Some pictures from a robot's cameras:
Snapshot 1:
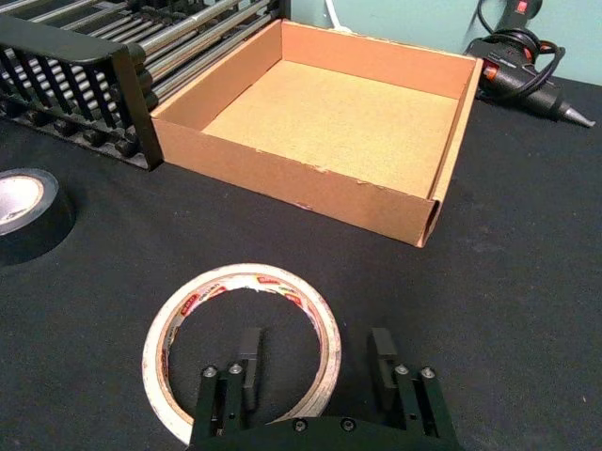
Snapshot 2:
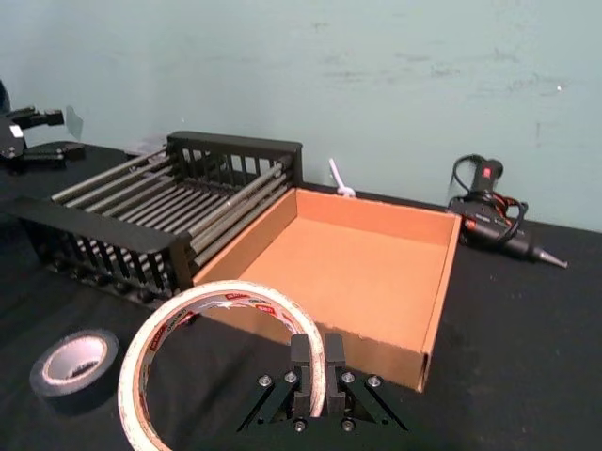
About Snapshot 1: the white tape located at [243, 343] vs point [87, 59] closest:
the white tape located at [243, 343]
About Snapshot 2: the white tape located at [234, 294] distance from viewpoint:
19.9 centimetres
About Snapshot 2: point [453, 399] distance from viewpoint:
25.4 centimetres
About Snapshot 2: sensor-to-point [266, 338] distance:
31.1 centimetres
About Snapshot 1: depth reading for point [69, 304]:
19.9 centimetres
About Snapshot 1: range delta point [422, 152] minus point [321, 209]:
4.7 centimetres
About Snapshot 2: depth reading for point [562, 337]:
29.4 centimetres
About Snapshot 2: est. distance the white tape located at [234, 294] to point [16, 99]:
101.9 centimetres
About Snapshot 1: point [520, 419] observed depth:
16.3 centimetres
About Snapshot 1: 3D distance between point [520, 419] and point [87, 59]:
28.2 centimetres
